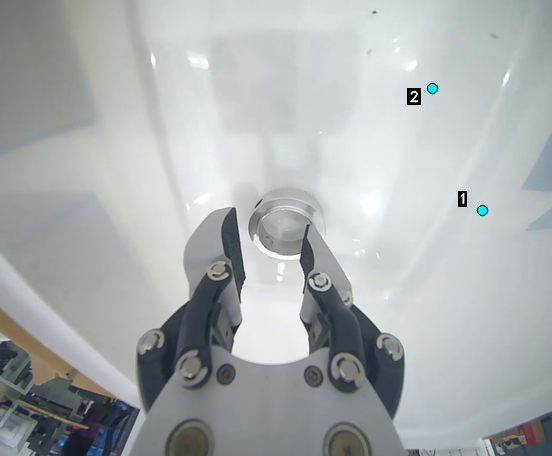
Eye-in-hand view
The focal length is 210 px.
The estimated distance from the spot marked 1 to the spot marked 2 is 8.4 cm.
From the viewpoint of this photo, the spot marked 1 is 12.0 cm away.
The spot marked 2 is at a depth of 8.9 cm.
